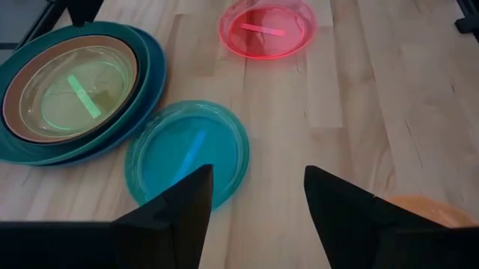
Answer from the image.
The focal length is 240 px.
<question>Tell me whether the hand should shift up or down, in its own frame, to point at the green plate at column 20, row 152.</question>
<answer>Down.</answer>
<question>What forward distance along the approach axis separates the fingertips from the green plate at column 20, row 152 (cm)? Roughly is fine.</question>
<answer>18 centimeters.</answer>
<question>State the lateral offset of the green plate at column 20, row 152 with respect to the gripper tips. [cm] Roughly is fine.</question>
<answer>Left 29 centimeters.</answer>
